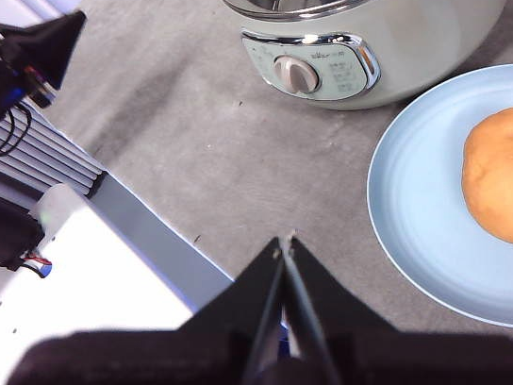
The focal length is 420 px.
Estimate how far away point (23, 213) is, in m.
0.501
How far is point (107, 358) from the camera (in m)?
0.053
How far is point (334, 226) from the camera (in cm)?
36.4
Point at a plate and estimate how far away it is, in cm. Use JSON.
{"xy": [494, 280], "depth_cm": 29.2}
